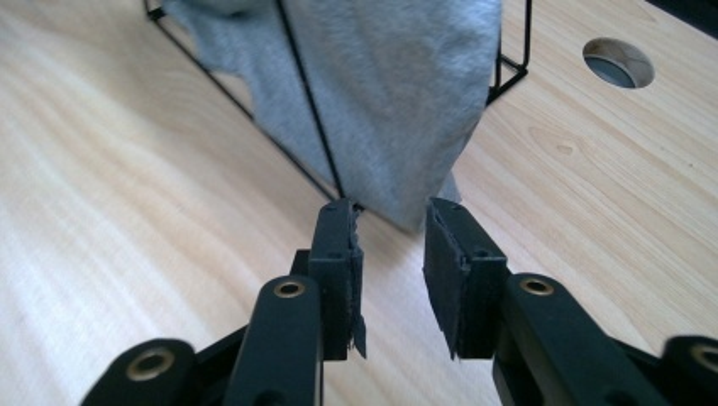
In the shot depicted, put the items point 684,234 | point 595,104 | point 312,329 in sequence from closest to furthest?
point 312,329 → point 684,234 → point 595,104

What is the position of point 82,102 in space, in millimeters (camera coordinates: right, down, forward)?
(-154, -56, 204)

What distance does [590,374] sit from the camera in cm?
5.0

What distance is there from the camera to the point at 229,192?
0.186 meters

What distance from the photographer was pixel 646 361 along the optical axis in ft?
0.205

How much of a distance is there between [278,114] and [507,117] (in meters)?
0.137

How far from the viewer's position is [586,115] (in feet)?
0.760

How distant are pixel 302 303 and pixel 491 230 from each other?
14.6 centimetres

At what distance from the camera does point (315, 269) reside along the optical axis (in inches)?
2.94

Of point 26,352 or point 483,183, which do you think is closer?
point 26,352

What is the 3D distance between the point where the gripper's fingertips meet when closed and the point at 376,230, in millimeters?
71

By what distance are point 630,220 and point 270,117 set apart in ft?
0.676

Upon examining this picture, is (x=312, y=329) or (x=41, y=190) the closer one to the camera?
(x=312, y=329)

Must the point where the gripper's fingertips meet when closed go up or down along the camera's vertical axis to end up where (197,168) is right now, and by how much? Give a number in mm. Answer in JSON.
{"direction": "up", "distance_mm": 24}

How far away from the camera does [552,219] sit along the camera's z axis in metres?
0.195

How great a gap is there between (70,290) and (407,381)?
15.0 cm

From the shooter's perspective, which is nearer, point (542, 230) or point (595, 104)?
point (542, 230)

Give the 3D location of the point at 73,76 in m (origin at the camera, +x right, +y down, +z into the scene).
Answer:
(-0.165, -0.073, 0.211)

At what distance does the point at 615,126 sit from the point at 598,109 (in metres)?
0.015

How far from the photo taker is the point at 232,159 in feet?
0.641

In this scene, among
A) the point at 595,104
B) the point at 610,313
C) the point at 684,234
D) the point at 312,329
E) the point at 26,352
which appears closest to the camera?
the point at 312,329

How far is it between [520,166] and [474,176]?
2.9 centimetres

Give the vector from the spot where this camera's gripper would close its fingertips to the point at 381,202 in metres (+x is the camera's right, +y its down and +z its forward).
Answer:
(0.002, -0.007, 0.064)

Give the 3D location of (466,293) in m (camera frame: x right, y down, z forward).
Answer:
(0.022, 0.018, 0.073)

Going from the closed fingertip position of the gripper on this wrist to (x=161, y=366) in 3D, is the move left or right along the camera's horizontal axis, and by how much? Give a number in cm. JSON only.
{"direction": "left", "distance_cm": 3.9}

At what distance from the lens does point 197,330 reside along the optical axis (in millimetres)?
155

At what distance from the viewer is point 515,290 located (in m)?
0.068
